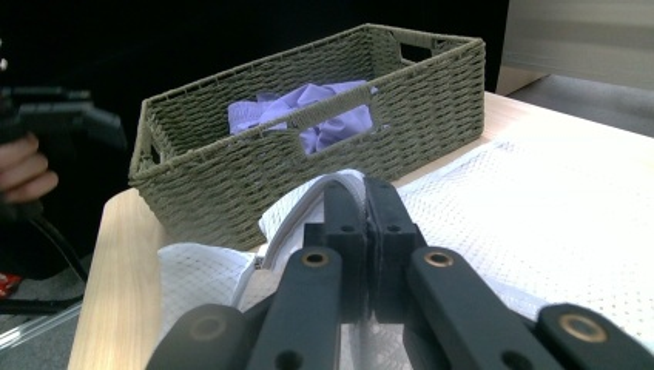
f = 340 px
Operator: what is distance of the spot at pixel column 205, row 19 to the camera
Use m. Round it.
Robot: About 0.88 m.
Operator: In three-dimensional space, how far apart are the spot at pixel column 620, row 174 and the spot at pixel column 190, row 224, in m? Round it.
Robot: About 0.41 m.
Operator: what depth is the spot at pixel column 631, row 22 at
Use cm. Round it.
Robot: About 107 cm.
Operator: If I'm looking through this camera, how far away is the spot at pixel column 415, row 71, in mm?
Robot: About 344 mm.
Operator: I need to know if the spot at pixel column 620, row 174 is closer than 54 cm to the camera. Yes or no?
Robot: Yes.
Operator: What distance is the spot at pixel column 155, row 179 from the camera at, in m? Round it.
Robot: About 0.29 m.
